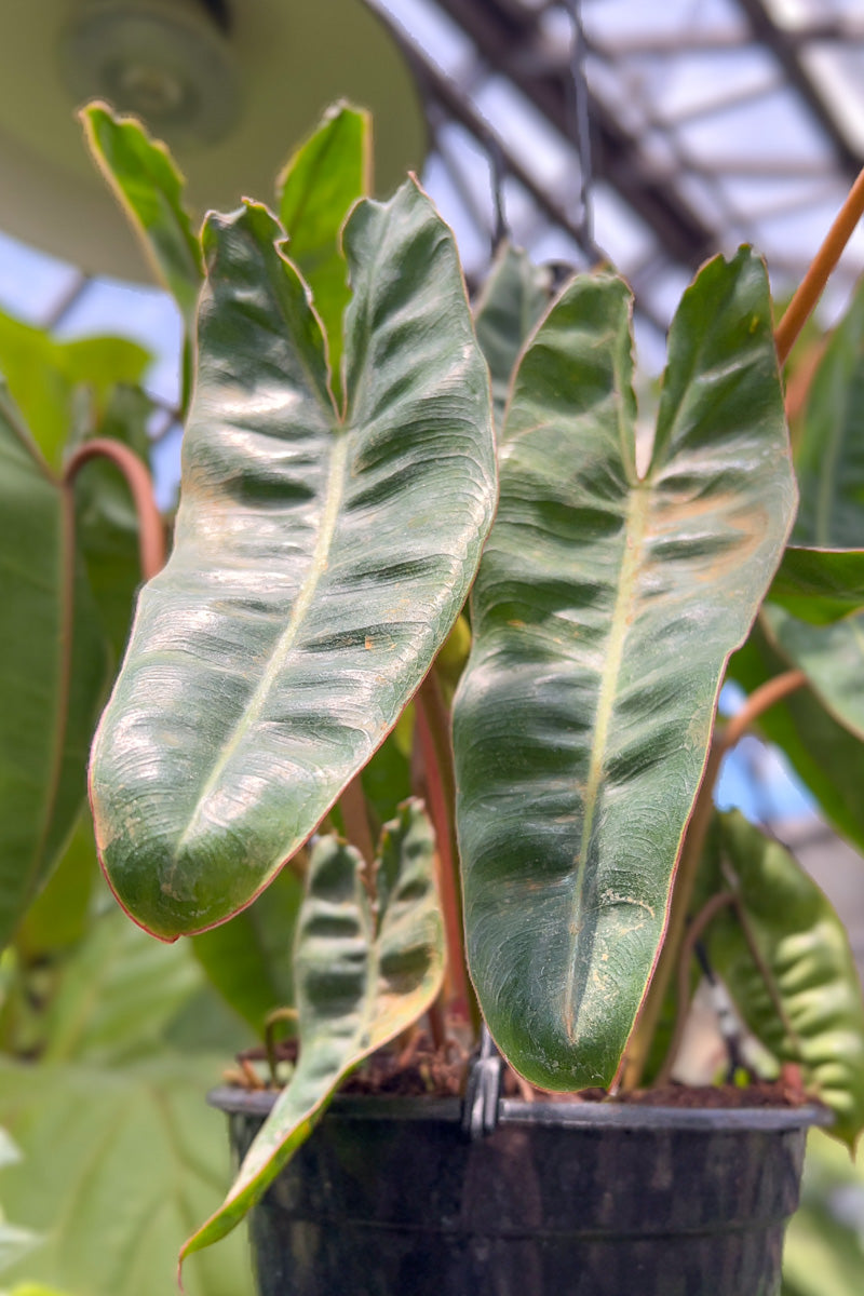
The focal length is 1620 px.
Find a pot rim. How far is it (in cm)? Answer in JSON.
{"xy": [534, 1110], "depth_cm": 46.0}
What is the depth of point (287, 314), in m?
0.503
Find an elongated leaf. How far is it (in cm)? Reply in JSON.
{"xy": [610, 652], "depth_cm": 44.4}
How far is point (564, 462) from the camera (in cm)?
48.6
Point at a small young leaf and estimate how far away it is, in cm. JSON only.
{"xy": [346, 987], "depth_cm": 49.4}
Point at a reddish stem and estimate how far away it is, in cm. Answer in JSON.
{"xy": [444, 831], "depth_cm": 56.4}
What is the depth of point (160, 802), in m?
0.365
